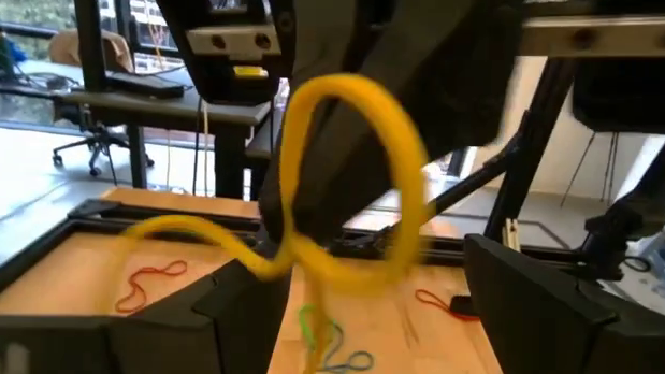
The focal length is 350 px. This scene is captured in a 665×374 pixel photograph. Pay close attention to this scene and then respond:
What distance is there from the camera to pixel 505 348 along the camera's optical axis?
83 mm

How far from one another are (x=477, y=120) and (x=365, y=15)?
0.046 m

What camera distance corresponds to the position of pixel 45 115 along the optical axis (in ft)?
10.044

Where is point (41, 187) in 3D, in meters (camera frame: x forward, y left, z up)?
(2.387, 2.002, -0.004)

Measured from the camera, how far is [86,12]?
0.807 metres

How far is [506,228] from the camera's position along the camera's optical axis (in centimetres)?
59.7

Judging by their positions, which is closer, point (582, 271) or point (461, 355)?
point (461, 355)

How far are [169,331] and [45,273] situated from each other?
1.923 feet

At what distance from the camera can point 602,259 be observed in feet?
2.144

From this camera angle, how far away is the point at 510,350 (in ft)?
0.264

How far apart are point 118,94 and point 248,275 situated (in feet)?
3.259

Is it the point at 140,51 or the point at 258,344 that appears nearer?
the point at 258,344

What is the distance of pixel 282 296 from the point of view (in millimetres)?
95

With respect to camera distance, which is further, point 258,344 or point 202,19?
point 202,19

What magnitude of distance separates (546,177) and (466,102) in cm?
402.5

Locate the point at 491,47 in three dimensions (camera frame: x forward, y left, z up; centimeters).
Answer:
(9.4, -4.3, 3.8)

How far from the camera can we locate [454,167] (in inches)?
134.33

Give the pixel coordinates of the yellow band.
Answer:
(411, 168)
